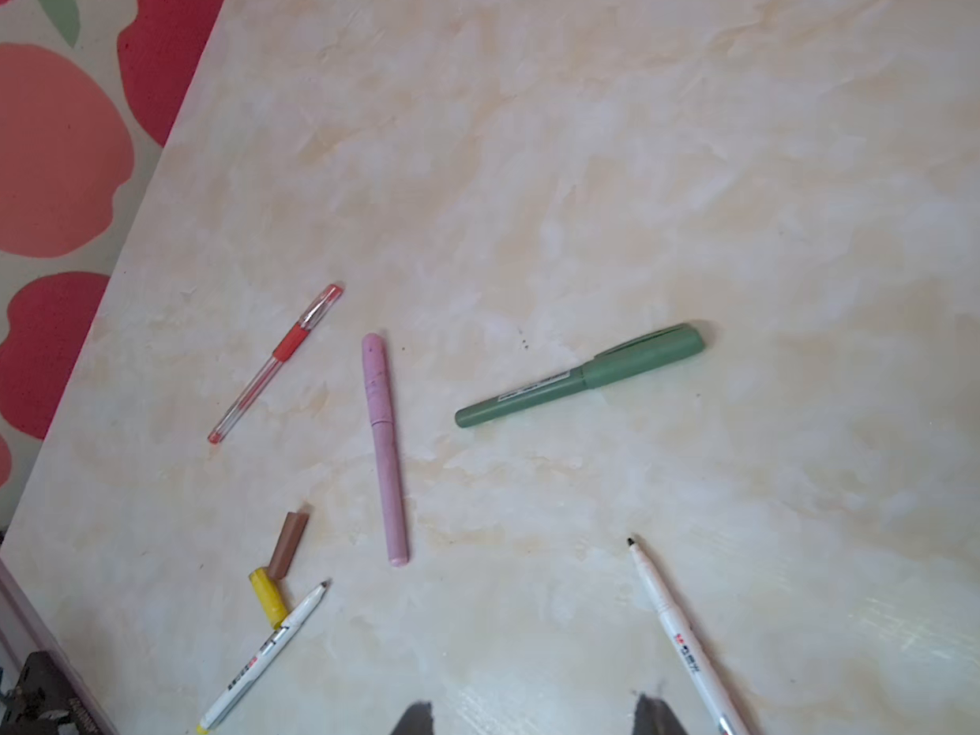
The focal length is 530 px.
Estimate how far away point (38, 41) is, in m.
0.51
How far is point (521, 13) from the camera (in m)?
0.35
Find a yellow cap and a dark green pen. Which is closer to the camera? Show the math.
Yellow cap: pixel (269, 598), depth ≈ 33.2 cm
Dark green pen: pixel (580, 376), depth ≈ 26.5 cm
Compare the depths: 26.5 < 33.2
Closer: dark green pen
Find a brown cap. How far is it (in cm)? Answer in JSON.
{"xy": [288, 541], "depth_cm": 34.0}
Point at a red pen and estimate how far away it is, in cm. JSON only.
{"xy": [275, 361], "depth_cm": 38.9}
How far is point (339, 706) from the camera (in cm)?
30.4
